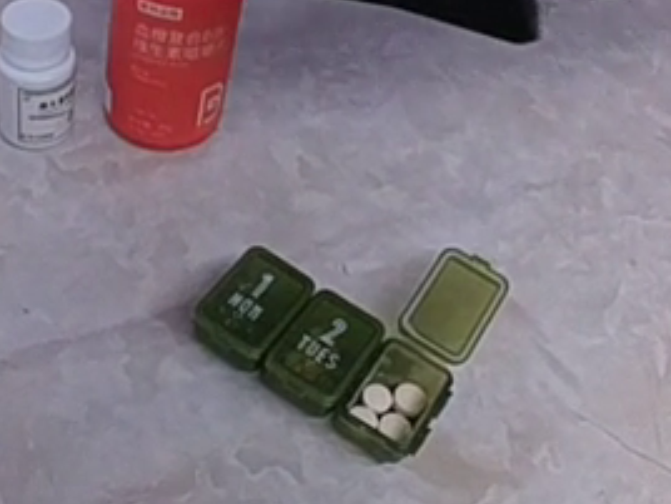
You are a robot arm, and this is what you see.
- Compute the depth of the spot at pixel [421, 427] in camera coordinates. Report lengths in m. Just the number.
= 0.300
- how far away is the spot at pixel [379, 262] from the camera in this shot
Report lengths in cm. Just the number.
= 36.4
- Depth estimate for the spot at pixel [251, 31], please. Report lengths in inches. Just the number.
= 17.5
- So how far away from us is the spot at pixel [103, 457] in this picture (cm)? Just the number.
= 28.2
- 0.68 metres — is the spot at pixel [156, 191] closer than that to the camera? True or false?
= true
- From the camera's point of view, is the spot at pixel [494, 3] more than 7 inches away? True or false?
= true
